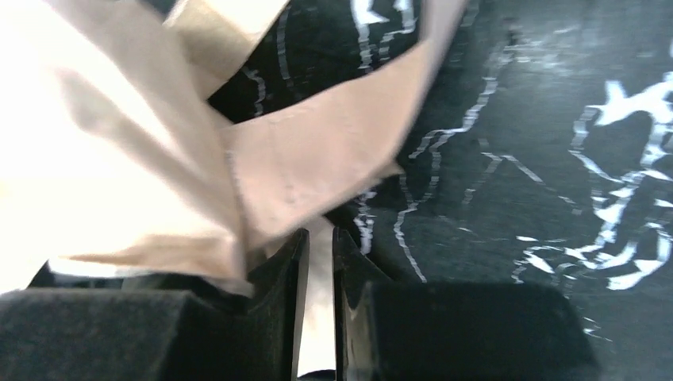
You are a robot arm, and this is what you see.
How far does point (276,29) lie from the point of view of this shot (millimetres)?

123 mm

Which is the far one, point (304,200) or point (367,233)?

Point (367,233)

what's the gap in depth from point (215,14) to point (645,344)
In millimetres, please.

40 mm

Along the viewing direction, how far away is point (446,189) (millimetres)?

144 mm

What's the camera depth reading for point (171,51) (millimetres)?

126 mm

